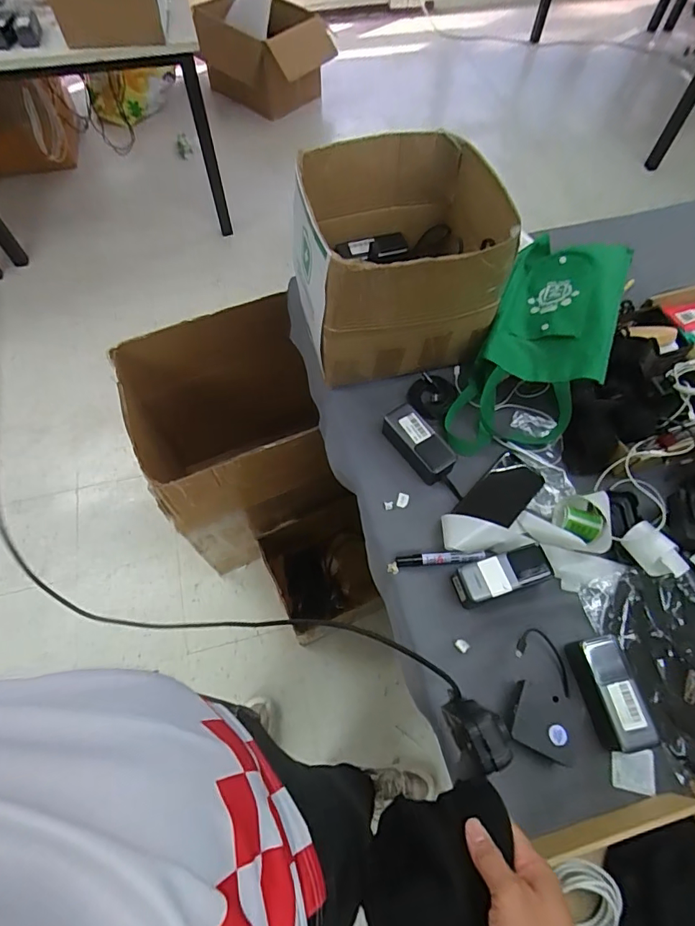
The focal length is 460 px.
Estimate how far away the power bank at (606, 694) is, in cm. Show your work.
Edge pixels: (591, 640), (634, 752)
True size across the view ≈ 15.4 cm
Size in the image = √((634 − 591)² + (752 − 640)²) = 120 px
Distance from the camera = focal length × true size ÷ size in the image = 460 × 15.4 ÷ 120 = 59.0 cm
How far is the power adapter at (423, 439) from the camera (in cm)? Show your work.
Edge pixels: (390, 412), (447, 477)
True size across the view ≈ 14.0 cm
Size in the image = √((447 − 390)² + (477 − 412)²) = 86 px
Distance from the camera = focal length × true size ÷ size in the image = 460 × 14.0 ÷ 86 = 74.9 cm
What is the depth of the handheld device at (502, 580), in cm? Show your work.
Edge pixels: (455, 590), (547, 557)
True size across the view ≈ 13.8 cm
Size in the image = √((547 − 455)² + (590 − 557)²) = 98 px
Distance from the camera = focal length × true size ÷ size in the image = 460 × 13.8 ÷ 98 = 64.8 cm
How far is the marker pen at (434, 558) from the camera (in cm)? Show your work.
Edge pixels: (394, 561), (486, 556)
True size across the view ≈ 13.7 cm
Size in the image = √((486 − 394)² + (561 − 556)²) = 92 px
Distance from the camera = focal length × true size ÷ size in the image = 460 × 13.7 ÷ 92 = 68.5 cm
